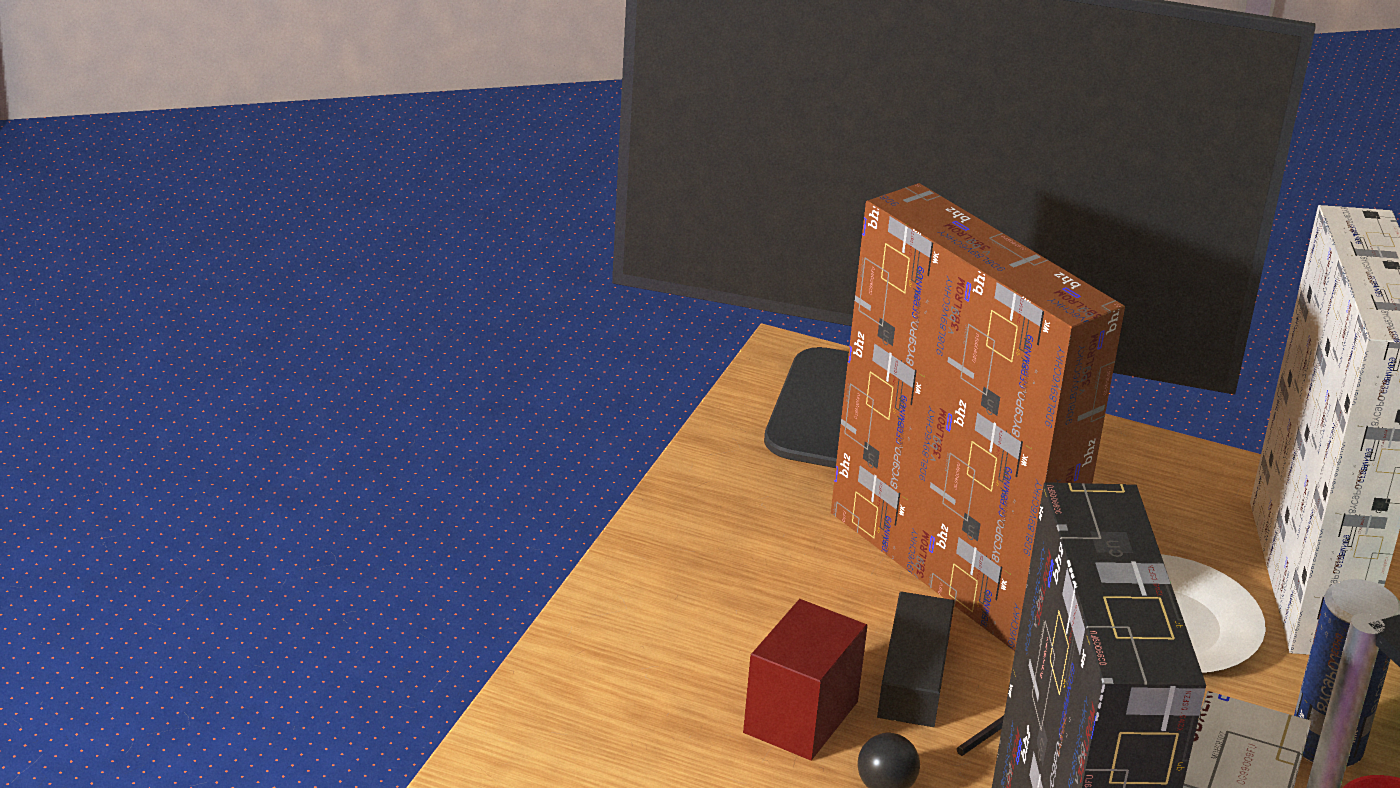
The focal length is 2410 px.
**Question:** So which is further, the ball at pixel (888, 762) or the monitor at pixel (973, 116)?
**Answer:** Measured from the camera, the farther of the ball at pixel (888, 762) and the monitor at pixel (973, 116) is the monitor.

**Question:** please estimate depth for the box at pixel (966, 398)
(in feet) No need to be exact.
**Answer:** The distance from the camera to the box at pixel (966, 398) is 6 ft.

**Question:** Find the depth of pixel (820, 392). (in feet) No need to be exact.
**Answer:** In this image, the depth of pixel (820, 392) is roughly 7 ft.

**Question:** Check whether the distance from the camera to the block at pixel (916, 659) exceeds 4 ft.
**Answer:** yes

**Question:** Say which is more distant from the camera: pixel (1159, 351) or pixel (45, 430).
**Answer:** Between pixel (45, 430) and pixel (1159, 351), the one that lies farther from the camera is pixel (45, 430).

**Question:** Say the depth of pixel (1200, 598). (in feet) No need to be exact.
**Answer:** The range from the camera to pixel (1200, 598) is 6 ft.

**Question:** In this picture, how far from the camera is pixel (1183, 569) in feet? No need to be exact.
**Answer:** Along the camera's viewing axis, pixel (1183, 569) is 6 ft out.

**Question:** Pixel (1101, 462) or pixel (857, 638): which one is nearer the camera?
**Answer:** In the comparison between pixel (1101, 462) and pixel (857, 638), the closer to the camera is pixel (857, 638).

